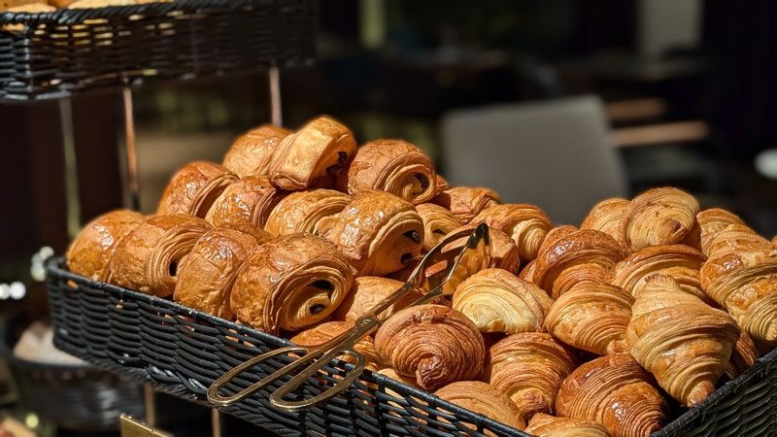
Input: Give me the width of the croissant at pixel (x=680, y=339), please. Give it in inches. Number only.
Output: 3.1
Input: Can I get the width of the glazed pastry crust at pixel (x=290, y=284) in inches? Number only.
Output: 2.5
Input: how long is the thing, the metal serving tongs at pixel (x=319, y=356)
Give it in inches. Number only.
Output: 8.5
